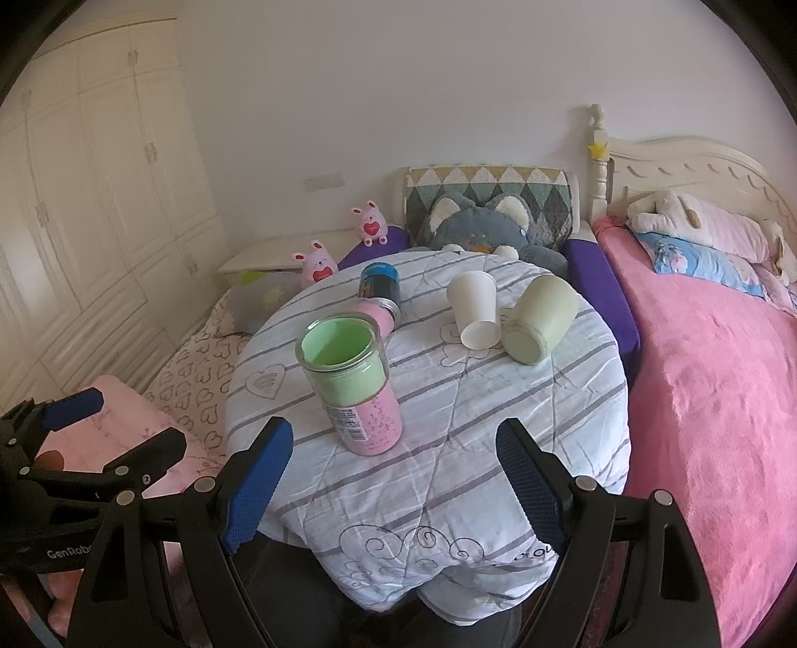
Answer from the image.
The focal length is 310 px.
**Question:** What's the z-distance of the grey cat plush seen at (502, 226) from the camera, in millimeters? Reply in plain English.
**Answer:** From where the picture was taken, the grey cat plush seen at (502, 226) is about 949 millimeters away.

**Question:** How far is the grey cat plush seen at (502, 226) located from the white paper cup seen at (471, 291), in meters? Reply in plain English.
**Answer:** A string stretched from the grey cat plush seen at (502, 226) to the white paper cup seen at (471, 291) would measure 0.715 meters.

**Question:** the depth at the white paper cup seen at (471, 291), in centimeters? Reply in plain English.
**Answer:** The z-distance from the camera to the white paper cup seen at (471, 291) is 37.7 centimeters.

